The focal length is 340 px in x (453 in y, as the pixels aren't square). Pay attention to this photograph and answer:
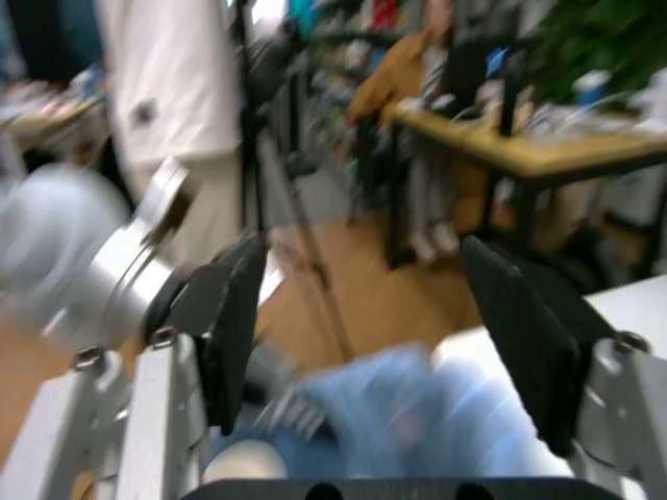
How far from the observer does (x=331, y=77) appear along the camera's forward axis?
3.43 metres

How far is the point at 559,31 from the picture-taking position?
217.4 centimetres

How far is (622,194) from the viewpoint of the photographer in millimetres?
2432

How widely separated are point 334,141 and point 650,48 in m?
2.37

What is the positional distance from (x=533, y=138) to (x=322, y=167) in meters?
2.63

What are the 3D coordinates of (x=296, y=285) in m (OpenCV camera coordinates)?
(-0.208, 0.155, 2.014)

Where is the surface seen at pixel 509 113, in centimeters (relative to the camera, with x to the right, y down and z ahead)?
(62.1, -36.2, 117.5)

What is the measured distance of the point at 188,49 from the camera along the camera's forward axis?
2.225ft

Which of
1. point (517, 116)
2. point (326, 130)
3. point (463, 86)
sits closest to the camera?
point (517, 116)

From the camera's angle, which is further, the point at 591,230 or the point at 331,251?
the point at 331,251

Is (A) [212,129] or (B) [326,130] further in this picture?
(B) [326,130]

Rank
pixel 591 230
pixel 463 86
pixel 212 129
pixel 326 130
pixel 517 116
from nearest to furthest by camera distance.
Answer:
pixel 212 129
pixel 517 116
pixel 463 86
pixel 591 230
pixel 326 130

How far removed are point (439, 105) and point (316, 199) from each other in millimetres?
1512

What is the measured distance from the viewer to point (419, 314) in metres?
1.79

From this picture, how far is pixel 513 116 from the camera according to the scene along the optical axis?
1.17m

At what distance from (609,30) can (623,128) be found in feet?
3.50

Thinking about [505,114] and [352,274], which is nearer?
[505,114]

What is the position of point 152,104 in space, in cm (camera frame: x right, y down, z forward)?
(-36.9, -22.6, 69.1)

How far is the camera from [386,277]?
80.70 inches

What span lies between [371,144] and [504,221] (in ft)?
4.08

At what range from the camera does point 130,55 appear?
0.68m

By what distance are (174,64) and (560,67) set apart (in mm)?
2413

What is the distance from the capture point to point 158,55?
0.67m
